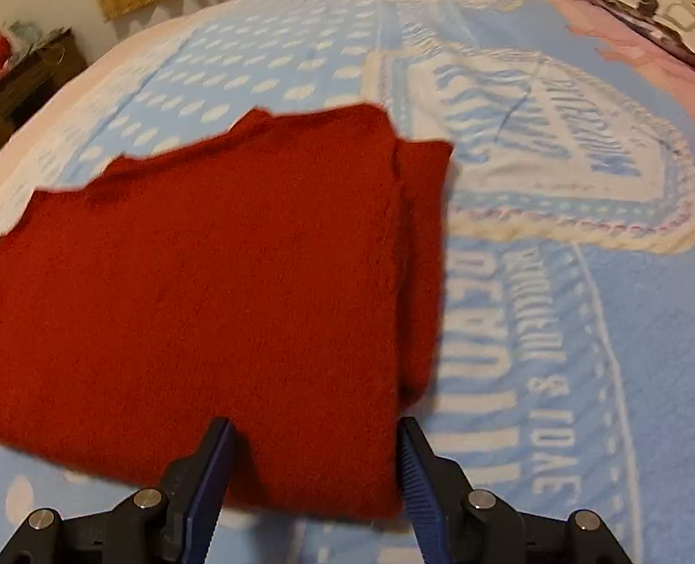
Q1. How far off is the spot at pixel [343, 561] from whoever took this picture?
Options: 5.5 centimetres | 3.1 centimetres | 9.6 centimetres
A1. 9.6 centimetres

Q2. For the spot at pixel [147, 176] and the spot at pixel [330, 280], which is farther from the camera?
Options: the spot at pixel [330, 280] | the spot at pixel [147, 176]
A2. the spot at pixel [147, 176]

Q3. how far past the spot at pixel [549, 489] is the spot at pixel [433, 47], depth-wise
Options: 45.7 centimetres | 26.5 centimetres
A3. 26.5 centimetres

